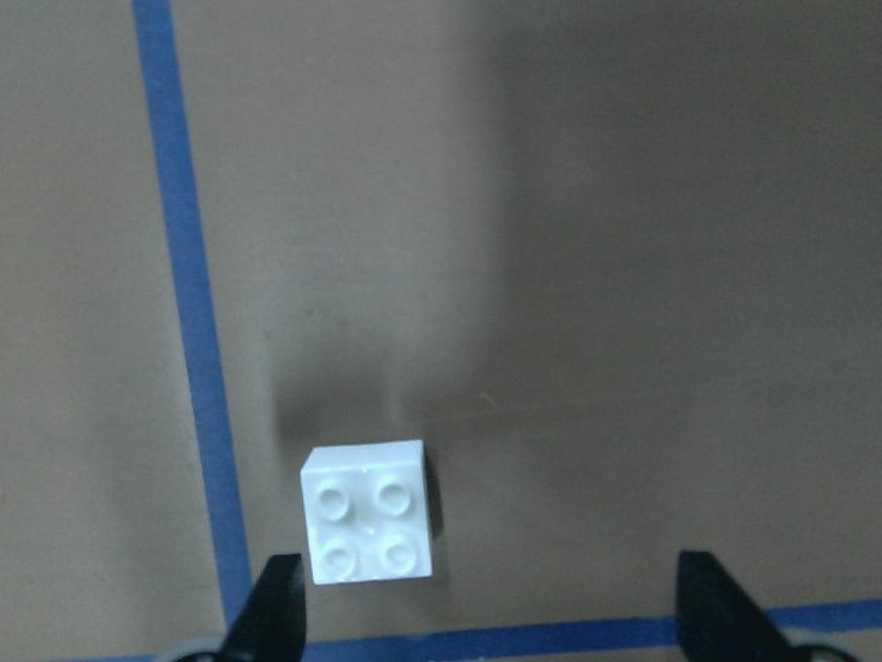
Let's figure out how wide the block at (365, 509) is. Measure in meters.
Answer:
0.031
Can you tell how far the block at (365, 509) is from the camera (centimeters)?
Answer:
16.5
